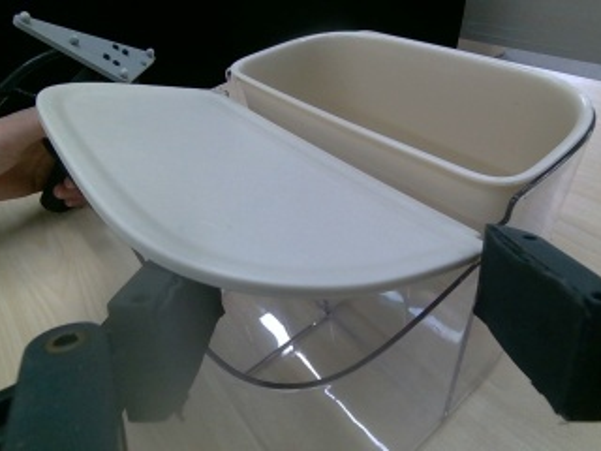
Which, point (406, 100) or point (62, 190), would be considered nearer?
point (406, 100)

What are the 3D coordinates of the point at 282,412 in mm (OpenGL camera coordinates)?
(-9, -97, -211)

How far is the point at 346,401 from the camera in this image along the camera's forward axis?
0.688 ft

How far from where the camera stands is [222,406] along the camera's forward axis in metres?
0.218

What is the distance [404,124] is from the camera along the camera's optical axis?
0.221m

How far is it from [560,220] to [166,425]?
0.284m

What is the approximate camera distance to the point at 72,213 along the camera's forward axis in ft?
1.245

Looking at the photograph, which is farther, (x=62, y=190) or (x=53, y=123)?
(x=62, y=190)

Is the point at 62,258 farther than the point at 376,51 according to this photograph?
Yes

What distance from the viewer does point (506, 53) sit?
5.519 feet

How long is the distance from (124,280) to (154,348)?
0.251 meters

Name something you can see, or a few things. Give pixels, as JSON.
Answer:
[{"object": "cream flap lid", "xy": [237, 202]}]

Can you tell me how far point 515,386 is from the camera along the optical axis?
20.2 centimetres

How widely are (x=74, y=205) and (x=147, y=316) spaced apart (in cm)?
34.7

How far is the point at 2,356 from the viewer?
26.6 centimetres

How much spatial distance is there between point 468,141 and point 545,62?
1.755 metres

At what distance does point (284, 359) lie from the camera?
0.234m

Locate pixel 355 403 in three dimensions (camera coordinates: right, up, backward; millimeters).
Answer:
(29, -91, -208)
